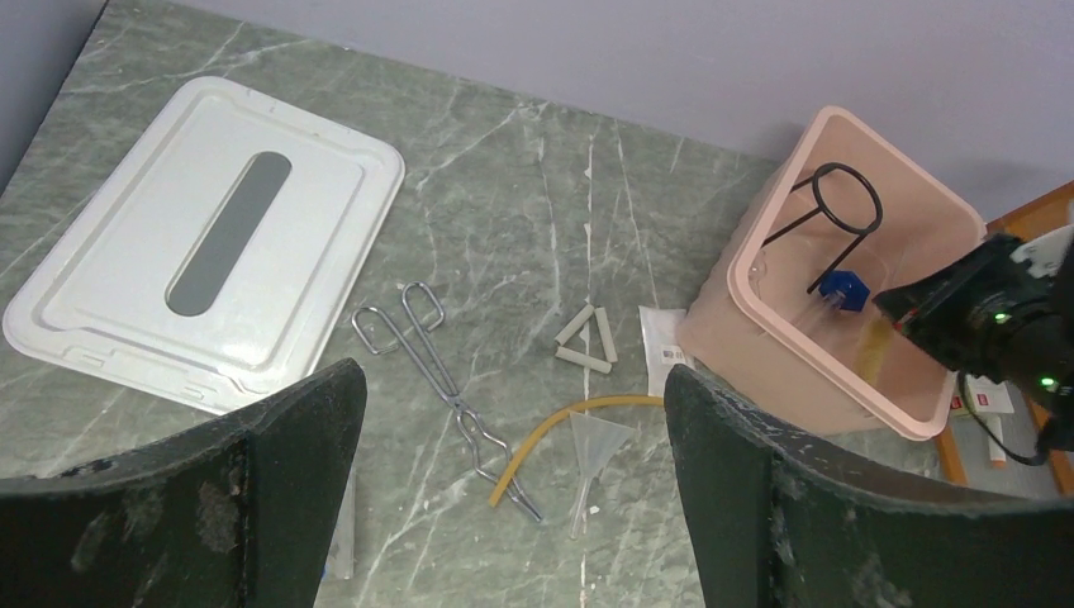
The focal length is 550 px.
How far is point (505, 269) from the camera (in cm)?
54.0
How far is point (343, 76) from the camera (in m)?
0.57
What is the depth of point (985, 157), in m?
0.69
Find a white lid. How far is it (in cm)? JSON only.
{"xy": [180, 243], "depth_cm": 44.7}
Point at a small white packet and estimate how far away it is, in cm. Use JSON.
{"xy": [661, 322], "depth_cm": 56.5}
